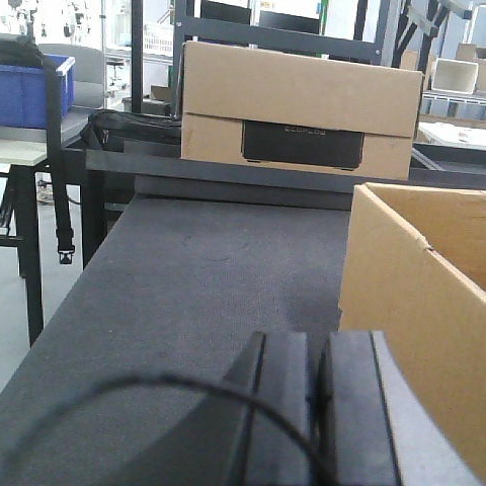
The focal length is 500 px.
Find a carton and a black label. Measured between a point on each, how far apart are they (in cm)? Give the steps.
Carton: pixel (270, 108), depth ≈ 106.8 cm
Black label: pixel (268, 142), depth ≈ 109.4 cm
Offset across the image ≈ 6.7 cm
Depth offset = 109.4 − 106.8 = 2.6 cm
Straight-line distance = √(offset across the image² + depth offset²) = √(6.7² + 2.6²) = 7.2 cm
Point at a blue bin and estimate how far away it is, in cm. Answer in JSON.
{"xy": [20, 90], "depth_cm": 147.3}
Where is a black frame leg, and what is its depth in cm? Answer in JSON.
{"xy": [29, 245], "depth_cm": 152.4}
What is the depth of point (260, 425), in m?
0.07
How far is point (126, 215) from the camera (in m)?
0.95
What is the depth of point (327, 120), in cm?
111.0
